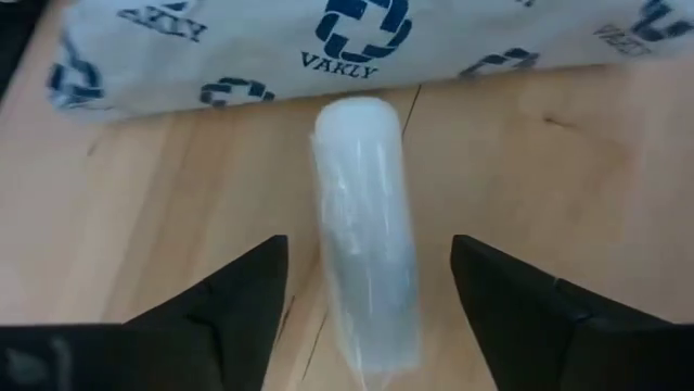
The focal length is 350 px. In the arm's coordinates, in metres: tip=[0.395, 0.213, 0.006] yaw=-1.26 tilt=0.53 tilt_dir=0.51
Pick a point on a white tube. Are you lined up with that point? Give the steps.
White tube: at (364, 217)
Where the gripper would land: (379, 256)
Offset right in the picture ≈ -0.004 m
Offset up in the picture ≈ 0.012 m
Picture right, in the arm's axes = (cos(yaw), sin(yaw)) = (cos(-1.26), sin(-1.26)) = (0.306, -0.952)
Picture up, in the arm's axes = (-sin(yaw), cos(yaw)) = (0.952, 0.306)
Move = offset right · picture right + offset up · picture up = -0.004 · (0.306, -0.952) + 0.012 · (0.952, 0.306) = (0.010, 0.007) m
New position = tip + move = (0.395, 0.213) + (0.010, 0.007) = (0.405, 0.220) m
Distance to move = √(0.010² + 0.007²) = 0.012 m
Lined up (within 0.02 m)? 0.012 < 0.02, so yes
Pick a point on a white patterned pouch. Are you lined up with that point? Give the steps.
White patterned pouch: at (324, 43)
Where the gripper would land: (379, 256)
Offset right in the picture ≈ -0.013 m
Offset up in the picture ≈ 0.056 m
Picture right, in the arm's axes = (cos(yaw), sin(yaw)) = (cos(-1.26), sin(-1.26)) = (0.306, -0.952)
Picture up, in the arm's axes = (-sin(yaw), cos(yaw)) = (0.952, 0.306)
Move = offset right · picture right + offset up · picture up = -0.013 · (0.306, -0.952) + 0.056 · (0.952, 0.306) = (0.049, 0.030) m
New position = tip + move = (0.395, 0.213) + (0.049, 0.030) = (0.444, 0.243) m
Distance to move = √(0.049² + 0.030²) = 0.057 m
Lined up (within 0.02 m)? 0.057 ≥ 0.02, so no
